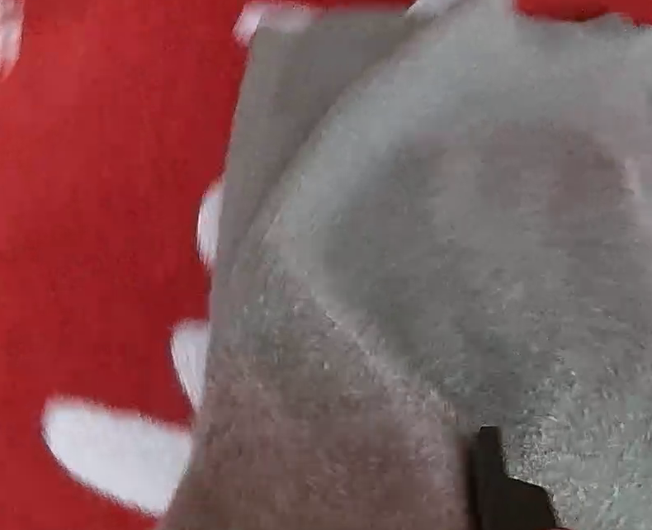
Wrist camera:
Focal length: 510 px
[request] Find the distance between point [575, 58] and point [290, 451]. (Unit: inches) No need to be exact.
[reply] ~8 inches.
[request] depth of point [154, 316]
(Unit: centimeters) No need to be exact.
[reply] ~16 centimeters.
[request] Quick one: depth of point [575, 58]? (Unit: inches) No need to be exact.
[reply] ~7 inches.
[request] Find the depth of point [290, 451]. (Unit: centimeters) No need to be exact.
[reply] ~10 centimeters.
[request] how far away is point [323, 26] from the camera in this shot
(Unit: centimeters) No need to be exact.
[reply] ~19 centimeters.
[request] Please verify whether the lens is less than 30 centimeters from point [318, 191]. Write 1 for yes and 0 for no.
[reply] 1
